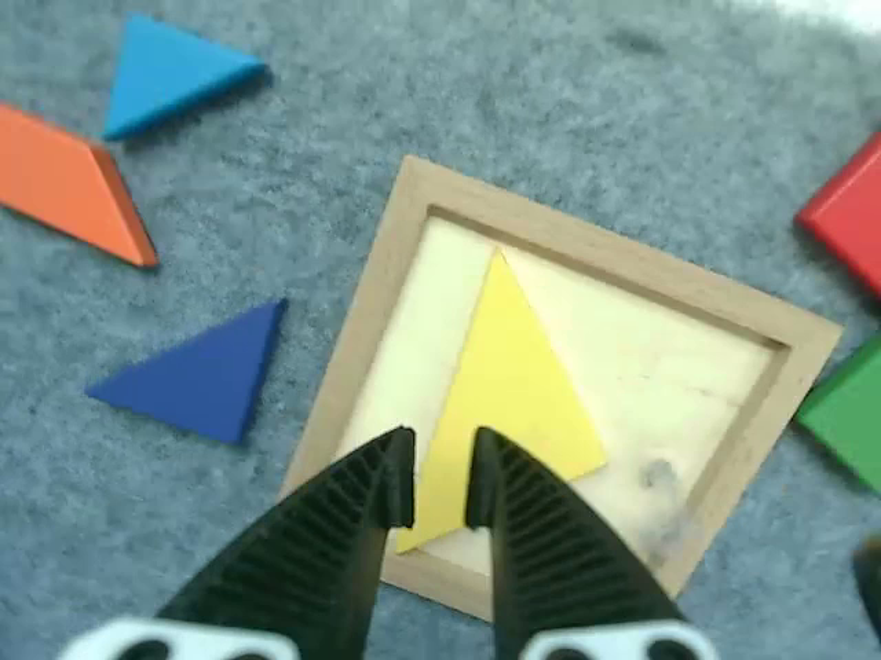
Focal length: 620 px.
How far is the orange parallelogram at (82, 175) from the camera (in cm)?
16.5
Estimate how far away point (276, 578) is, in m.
0.09
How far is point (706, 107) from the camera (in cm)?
15.7
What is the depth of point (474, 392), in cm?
17.1
